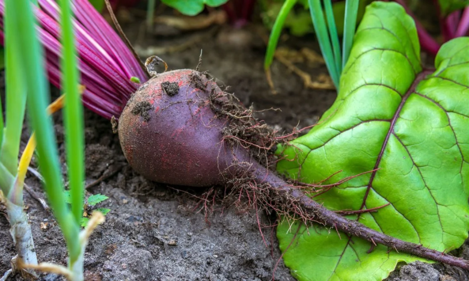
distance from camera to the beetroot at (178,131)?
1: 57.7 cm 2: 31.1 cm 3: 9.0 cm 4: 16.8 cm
2
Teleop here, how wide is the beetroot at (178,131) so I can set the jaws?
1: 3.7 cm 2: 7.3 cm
2
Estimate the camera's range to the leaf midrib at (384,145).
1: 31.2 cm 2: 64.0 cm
1
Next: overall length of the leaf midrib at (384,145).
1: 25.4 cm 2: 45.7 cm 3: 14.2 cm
3
